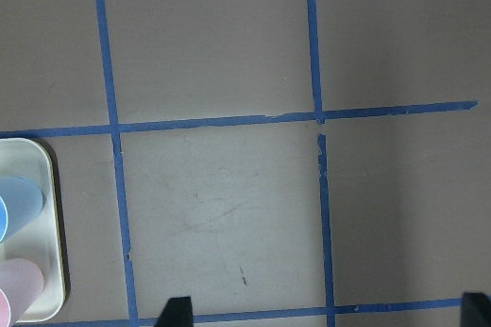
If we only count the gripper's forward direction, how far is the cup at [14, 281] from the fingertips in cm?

29.8cm

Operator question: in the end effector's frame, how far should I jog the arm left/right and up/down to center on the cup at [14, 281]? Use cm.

31.4cm left; 12.3cm down

